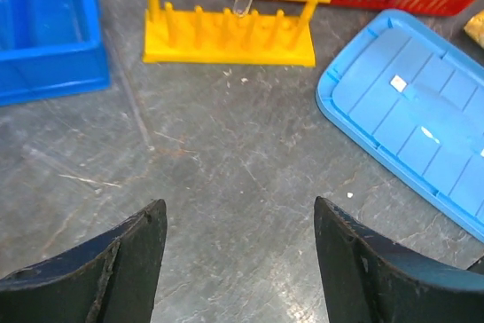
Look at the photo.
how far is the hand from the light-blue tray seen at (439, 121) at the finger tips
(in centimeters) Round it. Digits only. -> 44
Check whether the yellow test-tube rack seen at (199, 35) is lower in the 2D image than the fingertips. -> no
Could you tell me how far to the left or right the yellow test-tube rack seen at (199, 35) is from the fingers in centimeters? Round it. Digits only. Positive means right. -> -5
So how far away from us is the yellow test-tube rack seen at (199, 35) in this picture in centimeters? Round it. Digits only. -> 43
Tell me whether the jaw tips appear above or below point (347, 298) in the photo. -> above
